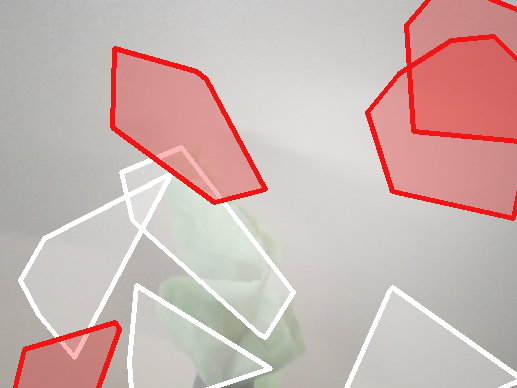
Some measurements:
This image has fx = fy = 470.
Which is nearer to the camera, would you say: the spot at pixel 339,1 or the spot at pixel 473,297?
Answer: the spot at pixel 339,1
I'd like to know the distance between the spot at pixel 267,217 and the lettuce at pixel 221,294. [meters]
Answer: 0.099m
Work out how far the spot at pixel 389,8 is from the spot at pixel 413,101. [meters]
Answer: 0.039m
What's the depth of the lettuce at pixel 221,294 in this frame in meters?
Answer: 0.133m
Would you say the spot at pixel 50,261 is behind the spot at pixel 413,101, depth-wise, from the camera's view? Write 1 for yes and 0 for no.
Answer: 1
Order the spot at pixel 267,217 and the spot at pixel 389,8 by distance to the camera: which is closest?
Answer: the spot at pixel 389,8
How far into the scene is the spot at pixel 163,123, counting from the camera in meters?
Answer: 0.217m
